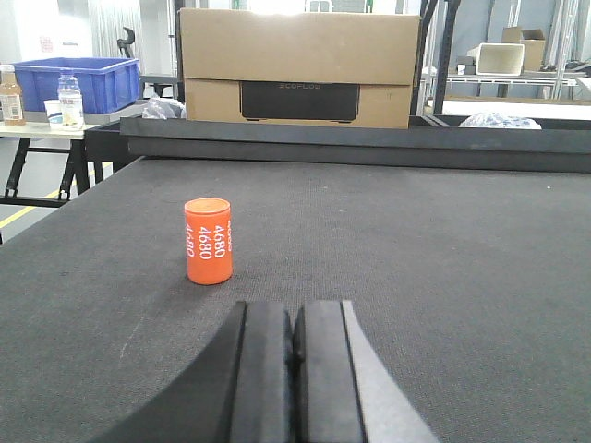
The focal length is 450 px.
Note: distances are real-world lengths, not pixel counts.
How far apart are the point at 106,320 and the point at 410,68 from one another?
2.479ft

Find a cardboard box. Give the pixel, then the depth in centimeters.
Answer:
(297, 67), 89.5 centimeters

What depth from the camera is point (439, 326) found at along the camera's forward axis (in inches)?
16.01

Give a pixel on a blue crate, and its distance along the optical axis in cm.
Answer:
(78, 77), 145.3 cm

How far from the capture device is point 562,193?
794 mm

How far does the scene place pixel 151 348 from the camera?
0.361 metres

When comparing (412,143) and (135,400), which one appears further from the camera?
(412,143)

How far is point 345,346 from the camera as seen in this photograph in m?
0.091

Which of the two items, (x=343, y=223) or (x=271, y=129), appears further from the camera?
(x=271, y=129)

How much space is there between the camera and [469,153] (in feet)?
3.002

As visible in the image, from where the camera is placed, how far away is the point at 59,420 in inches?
11.48

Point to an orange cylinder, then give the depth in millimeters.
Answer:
(208, 240), 438 millimeters

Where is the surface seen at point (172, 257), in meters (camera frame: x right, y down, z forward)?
(-0.130, 0.063, 0.515)

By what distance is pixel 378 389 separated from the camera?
0.079 m

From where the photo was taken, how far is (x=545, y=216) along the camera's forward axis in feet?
2.244

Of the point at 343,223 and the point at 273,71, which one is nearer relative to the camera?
the point at 343,223

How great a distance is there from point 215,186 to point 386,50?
429 millimetres

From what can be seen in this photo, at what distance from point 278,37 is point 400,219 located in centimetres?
44.4

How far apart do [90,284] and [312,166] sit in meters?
0.534

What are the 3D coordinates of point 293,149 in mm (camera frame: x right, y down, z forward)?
(12, -105, 923)
